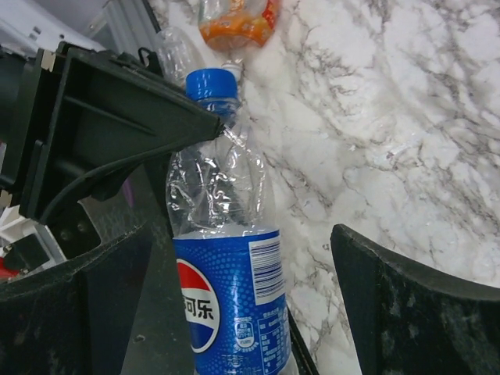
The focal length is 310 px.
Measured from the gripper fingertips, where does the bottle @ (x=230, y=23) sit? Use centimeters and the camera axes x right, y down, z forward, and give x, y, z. (-2.6, -25.7, 28.6)
